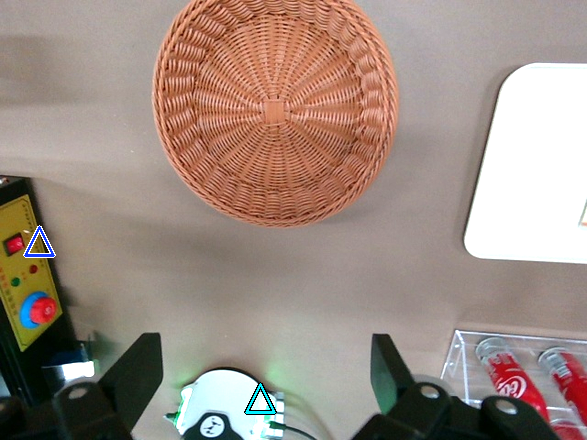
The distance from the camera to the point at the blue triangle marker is 23 inches.
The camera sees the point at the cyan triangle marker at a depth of 26 inches.
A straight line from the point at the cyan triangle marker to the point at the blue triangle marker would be 18 inches long.
